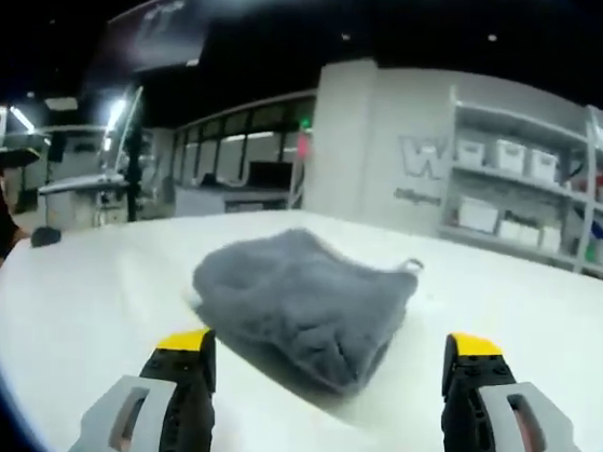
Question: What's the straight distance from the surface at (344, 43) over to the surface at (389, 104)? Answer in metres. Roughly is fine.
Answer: 1.04 m

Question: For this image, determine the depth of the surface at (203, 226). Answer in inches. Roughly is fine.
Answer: 25 in

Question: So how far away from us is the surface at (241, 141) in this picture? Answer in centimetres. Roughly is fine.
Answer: 424 cm

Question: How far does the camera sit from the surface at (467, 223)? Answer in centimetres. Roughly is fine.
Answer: 172 cm

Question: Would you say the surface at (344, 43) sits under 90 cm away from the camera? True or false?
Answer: false

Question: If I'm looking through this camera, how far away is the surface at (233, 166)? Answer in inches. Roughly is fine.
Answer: 173 in

